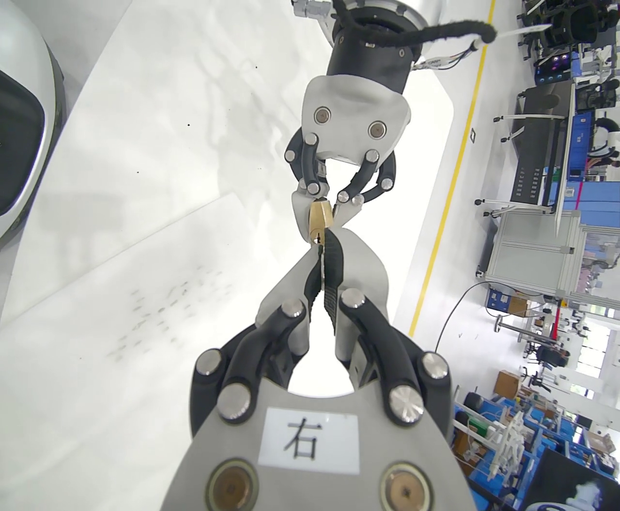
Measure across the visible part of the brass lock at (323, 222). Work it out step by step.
True size: about 2.0 cm
Opposite edges: (308, 222), (333, 222)
Apparent size = 333 - 308 = 25 px
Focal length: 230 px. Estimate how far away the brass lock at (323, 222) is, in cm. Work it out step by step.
Depth = focal length * true size / apparent size = 230 * 2.0 / 25 = 18.4 cm
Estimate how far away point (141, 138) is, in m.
0.23
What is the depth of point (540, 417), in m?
4.16
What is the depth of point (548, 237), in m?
2.39
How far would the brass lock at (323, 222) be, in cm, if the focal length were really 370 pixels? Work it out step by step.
Depth = focal length * true size / apparent size = 370 * 2.0 / 25 = 29.6 cm
